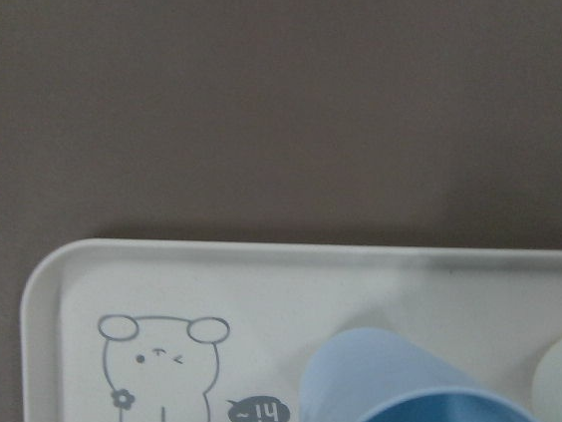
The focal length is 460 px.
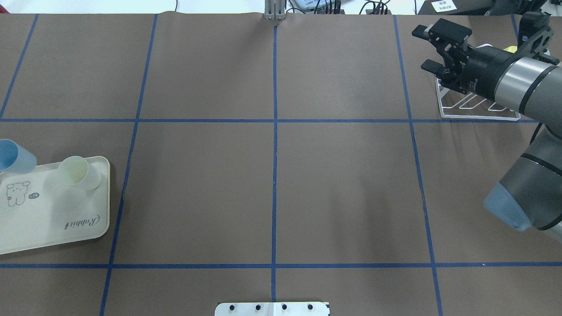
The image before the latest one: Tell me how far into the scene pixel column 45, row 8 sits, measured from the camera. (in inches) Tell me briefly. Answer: Close to 9.0 in.
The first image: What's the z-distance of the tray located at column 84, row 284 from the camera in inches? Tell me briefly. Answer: 9.0 in or so.
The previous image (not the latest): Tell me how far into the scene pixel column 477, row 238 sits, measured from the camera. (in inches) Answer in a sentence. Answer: It's about 9.4 in away.
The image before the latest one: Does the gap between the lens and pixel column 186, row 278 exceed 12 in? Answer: no
